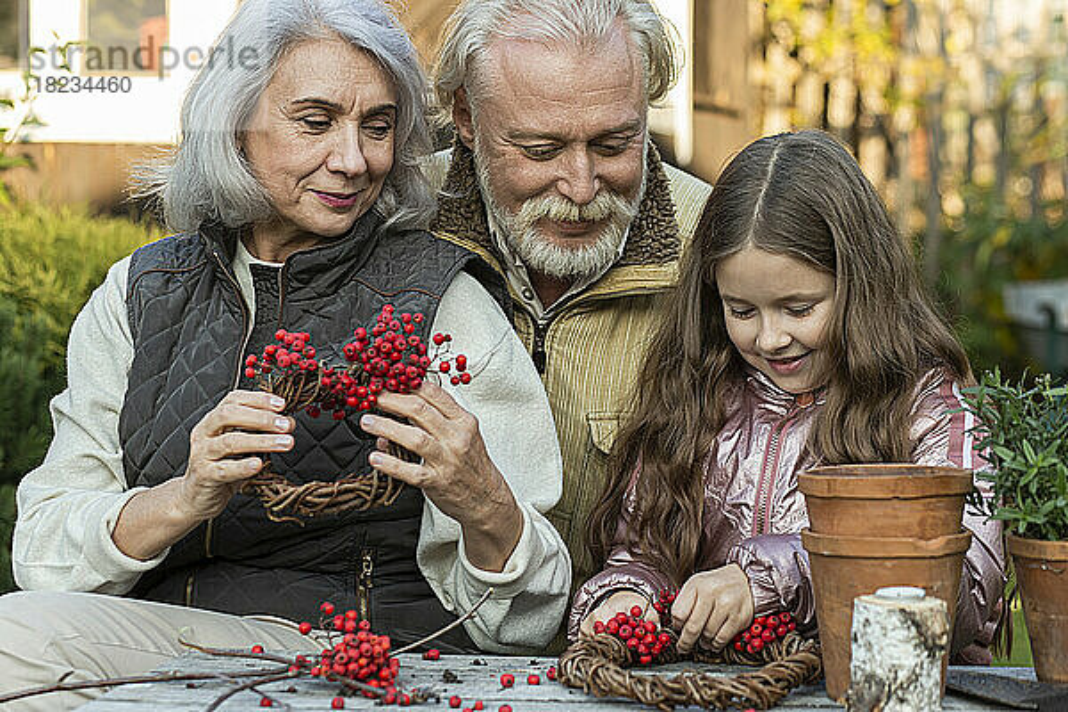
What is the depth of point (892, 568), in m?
2.037
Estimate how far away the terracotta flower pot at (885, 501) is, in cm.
201.6
